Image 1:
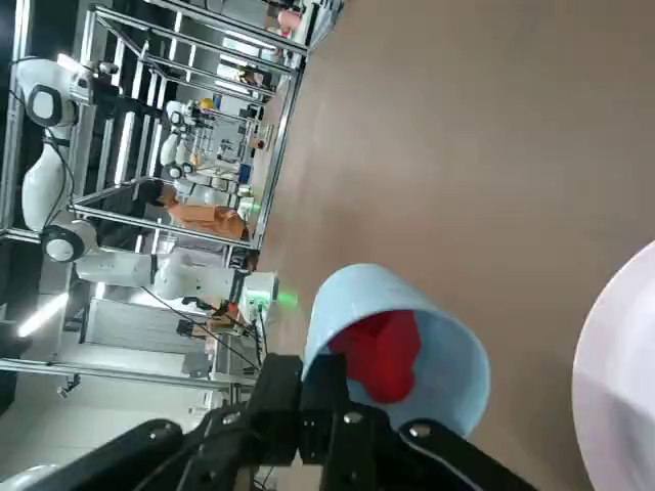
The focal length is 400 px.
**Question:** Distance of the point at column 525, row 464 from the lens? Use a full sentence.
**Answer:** The range from the camera to the point at column 525, row 464 is 27.0 cm.

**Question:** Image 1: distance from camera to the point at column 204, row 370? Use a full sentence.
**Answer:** The depth of the point at column 204, row 370 is 490.0 cm.

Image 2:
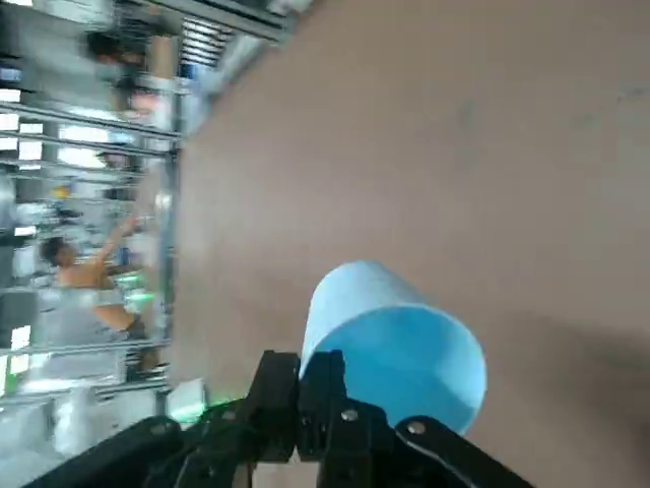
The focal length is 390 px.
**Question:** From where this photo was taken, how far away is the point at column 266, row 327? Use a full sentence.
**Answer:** The point at column 266, row 327 lies at roughly 82.6 cm from the camera.

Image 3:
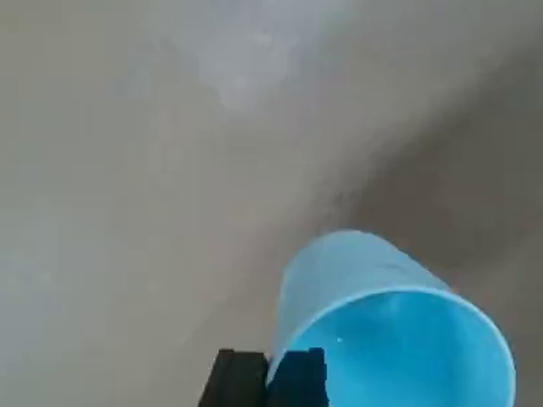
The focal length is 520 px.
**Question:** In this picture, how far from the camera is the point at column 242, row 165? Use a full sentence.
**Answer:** The distance from the camera to the point at column 242, row 165 is 29.5 cm.

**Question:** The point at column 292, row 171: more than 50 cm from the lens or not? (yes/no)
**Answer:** No

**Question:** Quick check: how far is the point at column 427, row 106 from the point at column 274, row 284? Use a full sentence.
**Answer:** A string stretched from the point at column 427, row 106 to the point at column 274, row 284 would measure 13.6 cm.

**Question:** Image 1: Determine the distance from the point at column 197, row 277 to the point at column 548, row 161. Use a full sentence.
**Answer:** The segment joining the point at column 197, row 277 and the point at column 548, row 161 has a length of 116.2 cm.

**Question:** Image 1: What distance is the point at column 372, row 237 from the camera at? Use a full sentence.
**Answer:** Measured from the camera, the point at column 372, row 237 is 62.9 cm away.

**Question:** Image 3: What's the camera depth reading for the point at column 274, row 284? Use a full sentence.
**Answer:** The camera sees the point at column 274, row 284 at a depth of 31.7 cm.

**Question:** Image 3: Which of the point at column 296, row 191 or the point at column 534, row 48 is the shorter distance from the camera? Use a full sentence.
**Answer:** Of the point at column 296, row 191 and the point at column 534, row 48, the lower depth value goes to the point at column 534, row 48.

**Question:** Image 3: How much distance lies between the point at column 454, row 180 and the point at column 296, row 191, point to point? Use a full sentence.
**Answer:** The Euclidean distance from the point at column 454, row 180 to the point at column 296, row 191 measures 8.7 cm.

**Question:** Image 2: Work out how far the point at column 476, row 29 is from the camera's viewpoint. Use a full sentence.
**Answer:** The point at column 476, row 29 lies at roughly 38.0 cm from the camera.

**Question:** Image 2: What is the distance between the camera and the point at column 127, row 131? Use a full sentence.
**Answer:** The distance from the camera to the point at column 127, row 131 comes out to 172.0 cm.

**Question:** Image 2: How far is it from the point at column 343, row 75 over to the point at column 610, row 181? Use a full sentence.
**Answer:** The real-world distance between the point at column 343, row 75 and the point at column 610, row 181 is approximately 42.1 cm.

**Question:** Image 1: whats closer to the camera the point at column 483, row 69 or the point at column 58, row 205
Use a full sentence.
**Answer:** Depth-wise, of the point at column 483, row 69 and the point at column 58, row 205, the nearer is the point at column 483, row 69.

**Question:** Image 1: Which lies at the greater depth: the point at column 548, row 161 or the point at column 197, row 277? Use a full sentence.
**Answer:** Of the point at column 548, row 161 and the point at column 197, row 277, the one sitting further away is the point at column 197, row 277.

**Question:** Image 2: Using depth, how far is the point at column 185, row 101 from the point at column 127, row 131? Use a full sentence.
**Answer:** The estimated distance from the point at column 127, row 131 to the point at column 185, row 101 is 28.6 cm.

